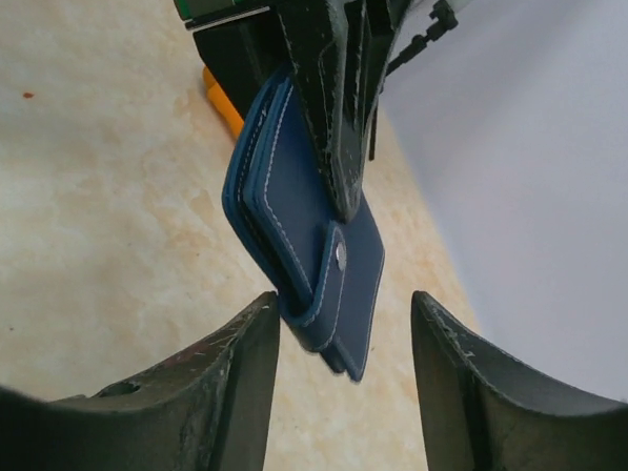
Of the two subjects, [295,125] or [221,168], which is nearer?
[295,125]

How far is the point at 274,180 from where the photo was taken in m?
0.130

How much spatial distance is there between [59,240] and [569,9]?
28.48 inches

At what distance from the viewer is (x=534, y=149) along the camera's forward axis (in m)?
0.682

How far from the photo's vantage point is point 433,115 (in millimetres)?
797

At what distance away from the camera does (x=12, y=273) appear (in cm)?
29.9

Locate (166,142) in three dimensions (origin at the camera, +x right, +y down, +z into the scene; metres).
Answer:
(-0.135, -0.086, 0.435)

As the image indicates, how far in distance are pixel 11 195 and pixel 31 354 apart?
0.109 metres

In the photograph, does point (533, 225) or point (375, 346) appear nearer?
point (375, 346)

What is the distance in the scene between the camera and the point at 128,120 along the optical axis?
16.36 inches

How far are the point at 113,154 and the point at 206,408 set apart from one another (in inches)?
14.06

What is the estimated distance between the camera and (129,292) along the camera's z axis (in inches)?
13.62

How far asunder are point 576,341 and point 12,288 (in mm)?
691

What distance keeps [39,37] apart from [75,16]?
0.052 m

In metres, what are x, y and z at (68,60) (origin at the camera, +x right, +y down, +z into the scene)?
(-0.204, -0.147, 0.400)

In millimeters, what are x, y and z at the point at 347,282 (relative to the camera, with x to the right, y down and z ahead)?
(13, 18, 173)

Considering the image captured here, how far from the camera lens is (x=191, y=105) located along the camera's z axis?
0.481 m

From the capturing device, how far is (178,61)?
0.496 m

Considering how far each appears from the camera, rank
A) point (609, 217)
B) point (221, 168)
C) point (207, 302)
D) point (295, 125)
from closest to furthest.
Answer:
point (295, 125), point (207, 302), point (221, 168), point (609, 217)

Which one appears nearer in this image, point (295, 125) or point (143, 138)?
point (295, 125)

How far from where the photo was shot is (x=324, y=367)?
0.448 metres

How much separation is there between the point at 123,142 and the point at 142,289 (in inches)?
5.23

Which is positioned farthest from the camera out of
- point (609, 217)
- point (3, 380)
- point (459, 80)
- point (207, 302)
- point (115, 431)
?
point (459, 80)
